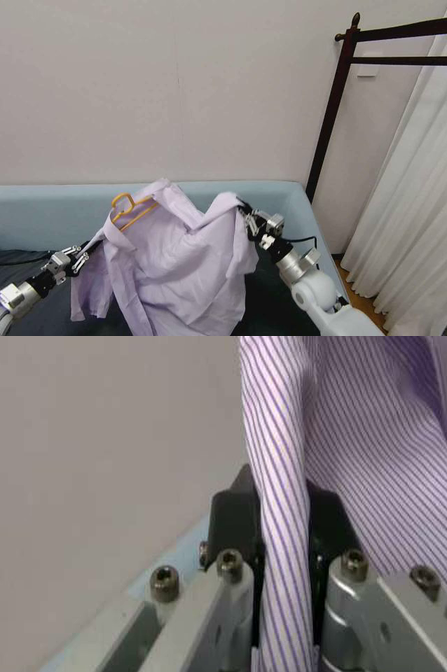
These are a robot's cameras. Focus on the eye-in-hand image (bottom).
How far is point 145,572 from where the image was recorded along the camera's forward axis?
55.3 cm

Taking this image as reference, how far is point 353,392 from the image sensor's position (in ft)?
0.559

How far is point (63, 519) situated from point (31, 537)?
0.156 feet

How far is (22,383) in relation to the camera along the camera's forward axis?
0.499 m

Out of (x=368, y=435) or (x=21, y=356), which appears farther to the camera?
(x=21, y=356)

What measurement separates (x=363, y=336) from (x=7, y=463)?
0.511 meters

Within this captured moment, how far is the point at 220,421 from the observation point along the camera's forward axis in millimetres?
602

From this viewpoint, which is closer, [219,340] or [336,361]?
[336,361]

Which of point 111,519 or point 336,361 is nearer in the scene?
point 336,361

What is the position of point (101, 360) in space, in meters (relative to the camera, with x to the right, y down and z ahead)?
(-0.200, -0.177, 0.537)

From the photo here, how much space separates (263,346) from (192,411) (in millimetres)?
462

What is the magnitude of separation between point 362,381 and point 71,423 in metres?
0.473

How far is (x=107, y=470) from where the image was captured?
0.536m

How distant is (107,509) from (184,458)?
14.4 cm

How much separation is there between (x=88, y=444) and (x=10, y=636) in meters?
0.239

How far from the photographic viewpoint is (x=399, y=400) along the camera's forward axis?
16.7cm

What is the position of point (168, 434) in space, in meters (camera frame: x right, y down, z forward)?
(-0.096, -0.091, 0.569)

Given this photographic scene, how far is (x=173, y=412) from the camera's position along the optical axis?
0.574 m

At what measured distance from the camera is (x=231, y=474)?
0.607 metres

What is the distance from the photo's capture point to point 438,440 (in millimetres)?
162

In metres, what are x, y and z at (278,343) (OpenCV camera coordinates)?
(0.023, -0.050, 0.134)
